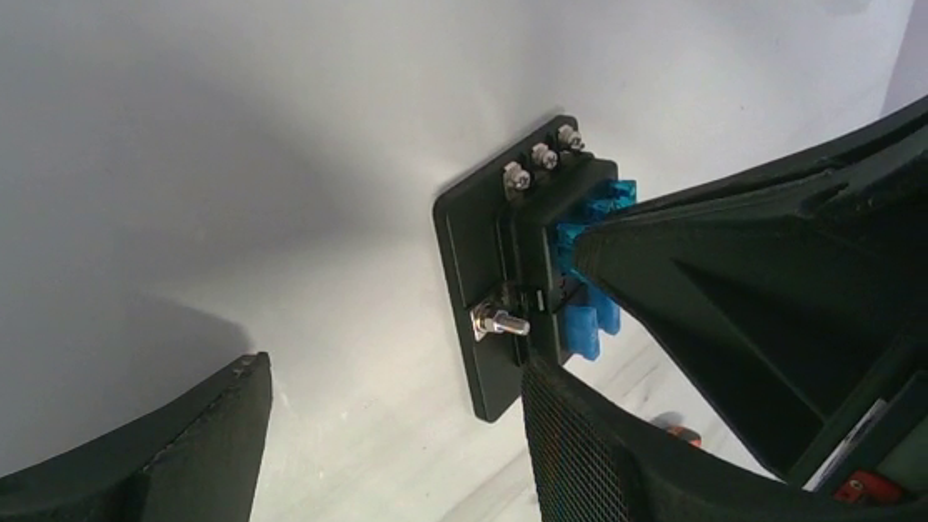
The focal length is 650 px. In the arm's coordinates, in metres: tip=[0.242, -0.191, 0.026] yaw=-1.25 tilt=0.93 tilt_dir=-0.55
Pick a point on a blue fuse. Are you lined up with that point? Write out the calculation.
Blue fuse: at (582, 317)
Going straight down, the gripper lands at: (325, 342)
Offset right in the picture ≈ 0.077 m
Offset up in the picture ≈ -0.009 m (measured parallel to the ground, though from here the point appears above the landing spot)
Picture right, in the arm's axes = (cos(yaw), sin(yaw)) = (cos(-1.25), sin(-1.25)) = (0.315, -0.949)
Picture up, in the arm's axes = (-sin(yaw), cos(yaw)) = (0.949, 0.315)
Move = offset right × picture right + offset up × picture up = 0.077 × (0.315, -0.949) + (-0.009) × (0.949, 0.315) = (0.016, -0.076) m
Target = tip + move = (0.242, -0.191) + (0.016, -0.076) = (0.258, -0.267) m
Distance to move = √(0.016² + (-0.076)²) = 0.078 m
Lined up (within 0.02 m)? 0.078 ≥ 0.02, so no
